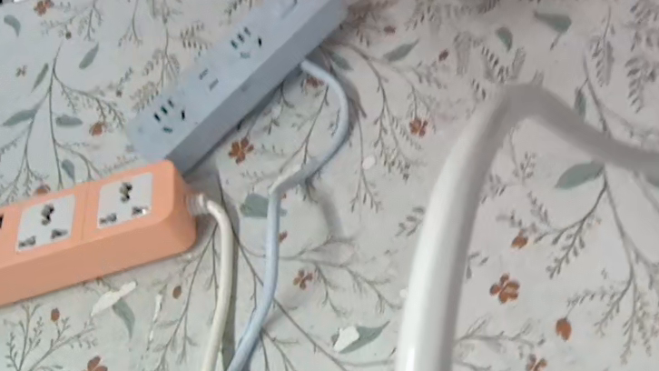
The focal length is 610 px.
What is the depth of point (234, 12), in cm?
50.4
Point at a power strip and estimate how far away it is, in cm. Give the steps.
Pixel: (256, 56)
Edges: (213, 46), (264, 100)
Size in the image = sqrt((264 - 213)^2 + (100 - 46)^2) = 74 px
True size: about 4.9 cm
Distance from the camera = focal length * true size / size in the image = 610 * 4.9 / 74 = 40.4 cm
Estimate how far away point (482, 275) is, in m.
0.37
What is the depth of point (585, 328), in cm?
34.8
